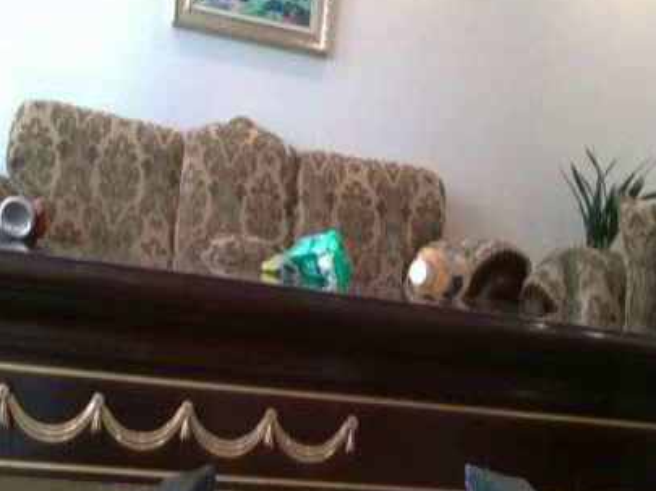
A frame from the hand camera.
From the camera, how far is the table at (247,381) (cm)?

Approx. 69.4 cm

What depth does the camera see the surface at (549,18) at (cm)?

Approx. 316.6 cm

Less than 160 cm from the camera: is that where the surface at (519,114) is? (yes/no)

No

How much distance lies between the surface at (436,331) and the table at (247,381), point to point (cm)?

Approx. 26.2 cm

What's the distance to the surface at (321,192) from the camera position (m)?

Approx. 2.565 m

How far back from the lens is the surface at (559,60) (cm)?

Approx. 317.7 cm

